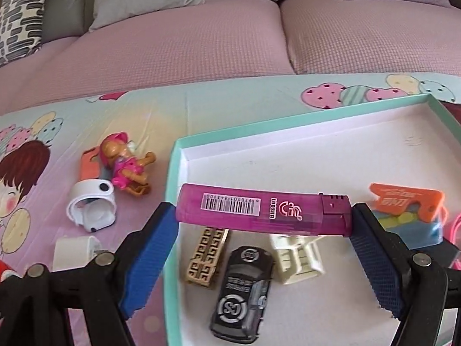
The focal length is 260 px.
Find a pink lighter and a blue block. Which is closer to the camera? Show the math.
Pink lighter: pixel (264, 213), depth: about 11.1 cm
Blue block: pixel (414, 226), depth: about 14.0 cm
Compare the depths: 11.1 < 14.0
Closer: pink lighter
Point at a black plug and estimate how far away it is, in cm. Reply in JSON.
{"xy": [449, 253], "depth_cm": 13.4}
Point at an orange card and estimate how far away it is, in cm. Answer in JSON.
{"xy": [405, 196], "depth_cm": 16.5}
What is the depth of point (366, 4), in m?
0.61
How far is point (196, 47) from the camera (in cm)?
48.5
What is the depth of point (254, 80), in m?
0.37
